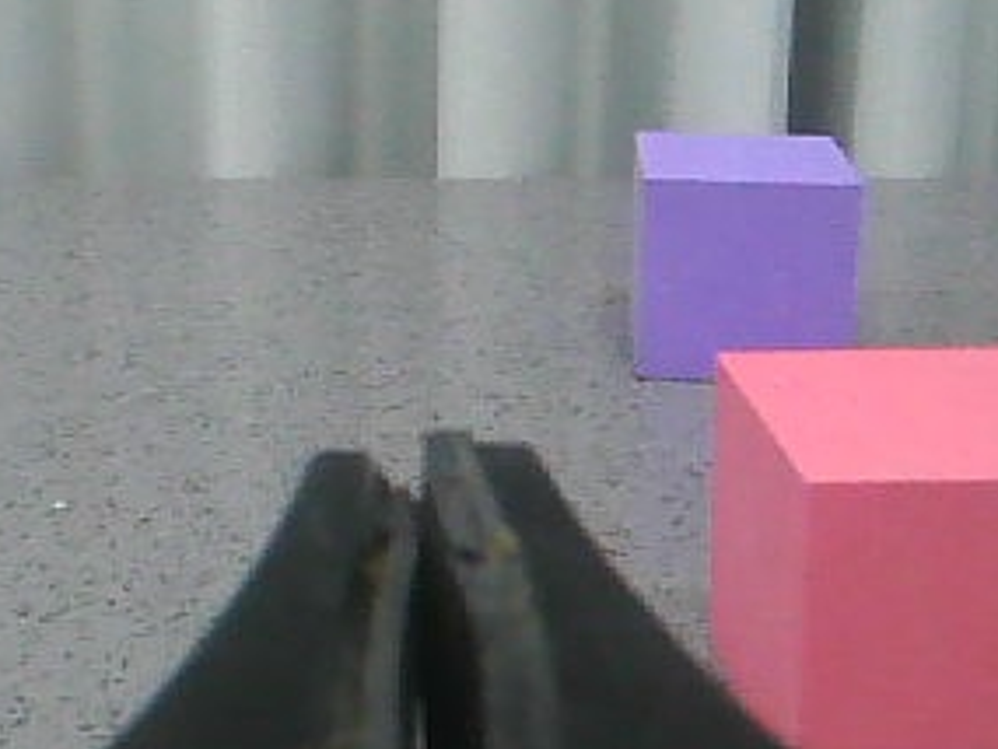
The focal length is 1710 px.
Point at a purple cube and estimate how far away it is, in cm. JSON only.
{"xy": [747, 222], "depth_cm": 47.8}
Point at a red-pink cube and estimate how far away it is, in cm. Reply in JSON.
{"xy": [936, 530], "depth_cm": 28.5}
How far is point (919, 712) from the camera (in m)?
0.294
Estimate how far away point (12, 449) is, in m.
0.444
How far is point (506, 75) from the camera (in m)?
0.711
